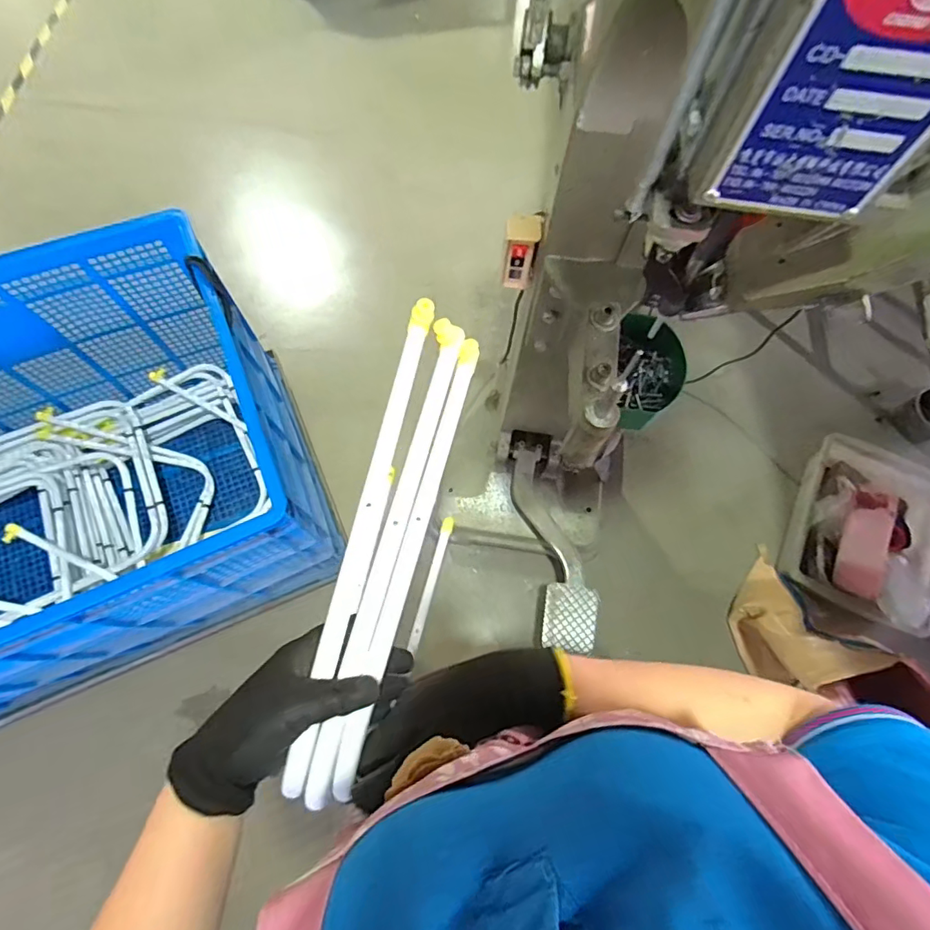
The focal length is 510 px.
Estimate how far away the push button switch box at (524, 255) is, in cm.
75.6
